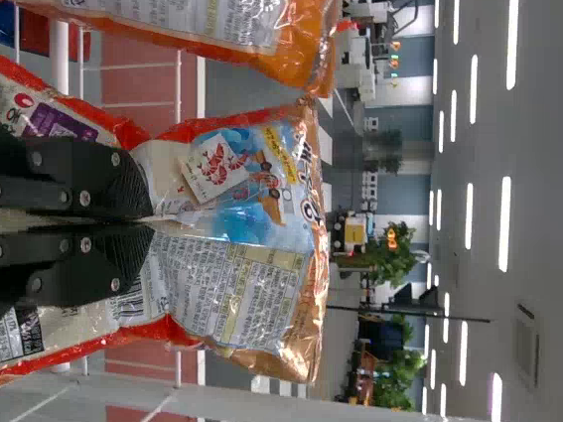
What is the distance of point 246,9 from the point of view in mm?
212

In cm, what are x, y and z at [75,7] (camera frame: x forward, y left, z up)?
(20.6, 10.8, 10.7)

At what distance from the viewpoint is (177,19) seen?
0.210 meters

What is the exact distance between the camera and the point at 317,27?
22.5cm

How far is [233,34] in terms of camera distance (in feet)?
0.711

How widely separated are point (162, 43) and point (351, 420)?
0.249 meters

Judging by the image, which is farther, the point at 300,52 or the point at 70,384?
the point at 70,384

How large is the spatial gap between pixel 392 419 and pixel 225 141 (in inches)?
7.39

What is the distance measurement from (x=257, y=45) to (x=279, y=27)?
0.015 m

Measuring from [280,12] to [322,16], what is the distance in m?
0.025

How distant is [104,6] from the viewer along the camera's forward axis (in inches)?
8.10

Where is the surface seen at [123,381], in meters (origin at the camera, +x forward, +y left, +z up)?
(0.269, 0.110, -0.119)

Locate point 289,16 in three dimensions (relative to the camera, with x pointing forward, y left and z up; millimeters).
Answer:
(219, -4, 109)

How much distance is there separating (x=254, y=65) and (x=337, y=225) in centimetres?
656.1

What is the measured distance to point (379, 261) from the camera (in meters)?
6.501

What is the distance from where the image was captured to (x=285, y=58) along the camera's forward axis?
0.752ft

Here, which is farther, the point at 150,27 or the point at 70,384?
the point at 70,384

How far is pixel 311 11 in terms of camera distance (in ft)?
0.728

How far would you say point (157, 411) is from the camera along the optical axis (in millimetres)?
246

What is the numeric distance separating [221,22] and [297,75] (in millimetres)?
52
